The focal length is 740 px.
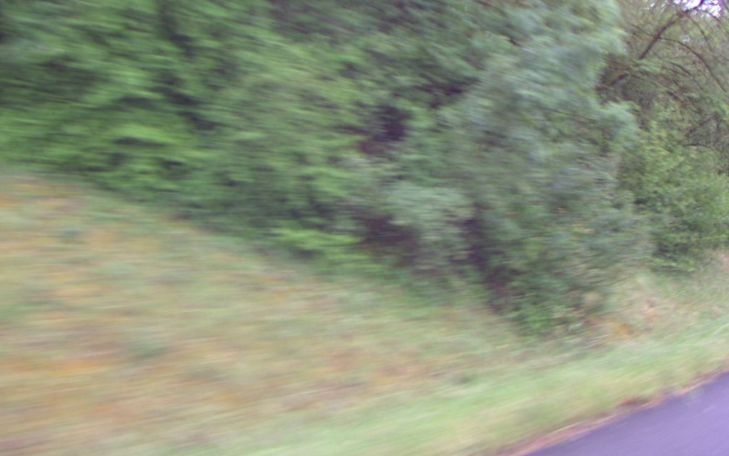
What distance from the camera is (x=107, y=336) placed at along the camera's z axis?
5.58m

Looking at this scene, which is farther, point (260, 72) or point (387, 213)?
point (387, 213)

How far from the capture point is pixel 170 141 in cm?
821

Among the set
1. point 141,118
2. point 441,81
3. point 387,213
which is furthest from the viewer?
point 441,81

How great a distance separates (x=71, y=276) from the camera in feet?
19.9

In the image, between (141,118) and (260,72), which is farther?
(141,118)

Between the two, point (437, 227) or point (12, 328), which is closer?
point (12, 328)

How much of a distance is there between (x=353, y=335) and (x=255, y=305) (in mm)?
1037

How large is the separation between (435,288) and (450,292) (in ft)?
1.09

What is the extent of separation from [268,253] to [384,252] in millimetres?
1781

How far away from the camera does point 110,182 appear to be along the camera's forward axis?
780 cm

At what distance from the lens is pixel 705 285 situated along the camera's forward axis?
15.2 m

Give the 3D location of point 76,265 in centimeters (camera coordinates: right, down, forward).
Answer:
(-254, 32, 626)

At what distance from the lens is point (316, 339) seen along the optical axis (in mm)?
6865

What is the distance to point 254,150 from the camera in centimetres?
865

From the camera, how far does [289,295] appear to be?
733cm

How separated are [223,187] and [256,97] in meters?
1.05

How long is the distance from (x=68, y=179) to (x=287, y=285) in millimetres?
2609

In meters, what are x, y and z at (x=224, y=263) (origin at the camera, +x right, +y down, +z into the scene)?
(-1.43, 0.35, 7.39)

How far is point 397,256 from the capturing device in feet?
30.1

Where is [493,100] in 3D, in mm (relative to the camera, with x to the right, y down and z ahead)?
(1706, -1638, 10084)

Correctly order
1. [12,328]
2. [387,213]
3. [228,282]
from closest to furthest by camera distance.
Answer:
1. [12,328]
2. [228,282]
3. [387,213]

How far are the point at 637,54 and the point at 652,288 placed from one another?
8875 millimetres
